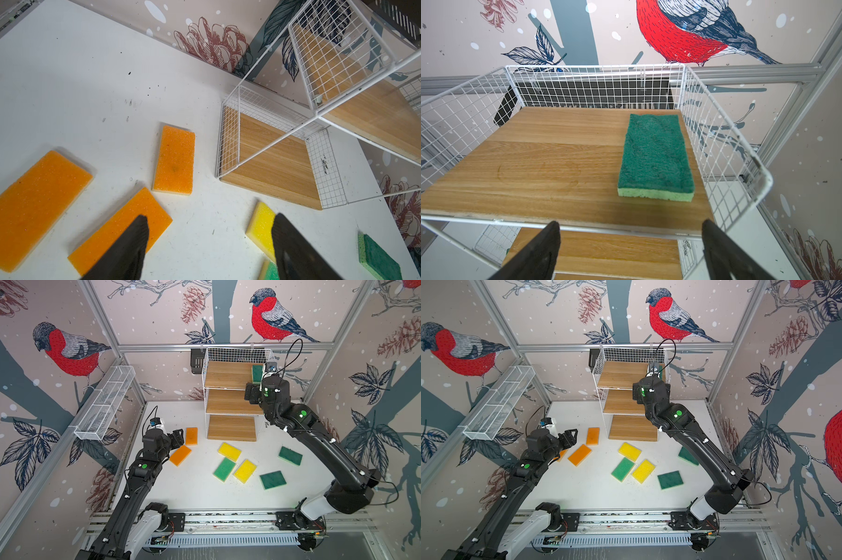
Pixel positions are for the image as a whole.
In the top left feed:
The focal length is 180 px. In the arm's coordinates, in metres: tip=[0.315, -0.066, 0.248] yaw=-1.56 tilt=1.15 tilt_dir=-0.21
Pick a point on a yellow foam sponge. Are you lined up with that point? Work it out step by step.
Yellow foam sponge: at (261, 226)
Spot straight below the gripper: (135, 247)
Offset right in the picture: about 0.222 m
Offset up in the picture: about 0.034 m
Picture right, in the arm's axes = (cos(yaw), sin(yaw)) = (cos(-1.56), sin(-1.56)) = (0.011, -1.000)
Picture up, in the arm's axes = (-sin(yaw), cos(yaw)) = (1.000, 0.011)
Move = offset right * picture right + offset up * picture up = 0.222 * (0.011, -1.000) + 0.034 * (1.000, 0.011) = (0.036, -0.222) m
Goal = tip + move = (0.315, -0.066) + (0.036, -0.222) = (0.351, -0.288) m
Distance to move = sqrt(0.036^2 + (-0.222)^2) = 0.225 m
Lined up (within 0.02 m)? 0.225 >= 0.02, so no
